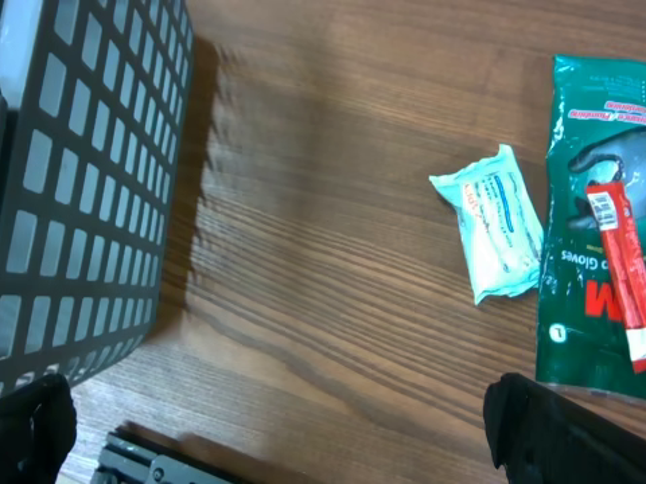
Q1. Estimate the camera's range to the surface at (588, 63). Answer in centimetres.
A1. 40.3 centimetres

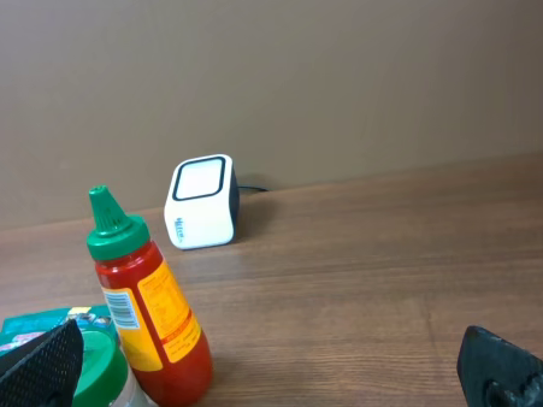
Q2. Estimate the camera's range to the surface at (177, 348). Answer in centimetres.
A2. 28.0 centimetres

